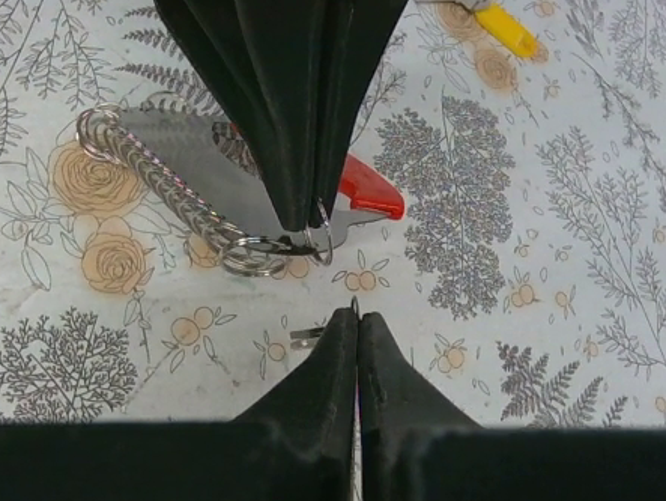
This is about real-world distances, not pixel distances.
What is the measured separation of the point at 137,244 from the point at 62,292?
0.119ft

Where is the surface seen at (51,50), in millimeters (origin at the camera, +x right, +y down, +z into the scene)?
(-129, -92, 275)

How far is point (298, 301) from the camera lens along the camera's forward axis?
0.28 m

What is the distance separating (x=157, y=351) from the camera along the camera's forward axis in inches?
10.07

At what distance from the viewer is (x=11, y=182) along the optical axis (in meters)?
0.26

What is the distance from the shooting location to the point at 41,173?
0.26 metres

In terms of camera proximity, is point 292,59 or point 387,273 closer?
point 292,59

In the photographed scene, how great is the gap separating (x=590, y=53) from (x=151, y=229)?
309mm

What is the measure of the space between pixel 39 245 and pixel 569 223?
0.28 m

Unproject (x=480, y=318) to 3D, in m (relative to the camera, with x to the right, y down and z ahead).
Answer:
(0.078, 0.036, 0.310)

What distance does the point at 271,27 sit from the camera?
0.399 feet

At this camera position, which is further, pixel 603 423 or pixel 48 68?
pixel 603 423

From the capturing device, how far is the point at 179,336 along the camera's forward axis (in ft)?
0.85

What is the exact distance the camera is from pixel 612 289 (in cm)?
34.4

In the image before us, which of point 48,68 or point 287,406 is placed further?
point 48,68

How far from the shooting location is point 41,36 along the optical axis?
10.83 inches

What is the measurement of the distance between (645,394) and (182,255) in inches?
10.63

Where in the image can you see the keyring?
[167,185]
